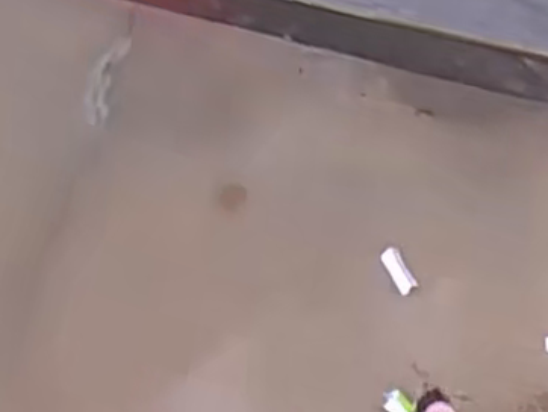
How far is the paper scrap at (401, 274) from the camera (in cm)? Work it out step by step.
Edges: (385, 248), (410, 293)
Real size ~ 7.1 cm
Size in pixels = sqrt((410 - 385)**2 + (293 - 248)**2) = 51 px
Focal length ~ 1030 px
Depth = focal length * real size / size in pixels = 1030 * 7.1 / 51 = 143.4 cm
